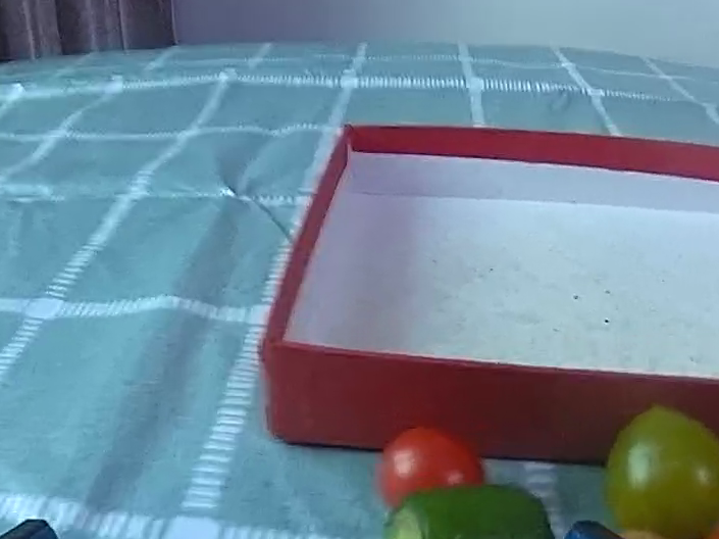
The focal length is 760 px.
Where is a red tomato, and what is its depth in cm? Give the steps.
Position in the image: (422, 458)
Opposite edges: (376, 476), (469, 449)
Span in the image = √((469 − 376)² + (476 − 449)²) = 97 px
Real span ≈ 2.4 cm
Depth = focal length × real span ÷ span in the image = 760 × 2.4 ÷ 97 = 18.8 cm
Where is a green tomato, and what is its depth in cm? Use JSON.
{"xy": [671, 477], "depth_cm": 16.4}
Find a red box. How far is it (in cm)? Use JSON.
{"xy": [513, 292], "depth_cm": 27.9}
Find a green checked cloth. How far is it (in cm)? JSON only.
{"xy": [3, 310], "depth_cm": 28.6}
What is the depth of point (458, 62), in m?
0.599
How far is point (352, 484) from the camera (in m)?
0.203
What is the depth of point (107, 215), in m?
0.355
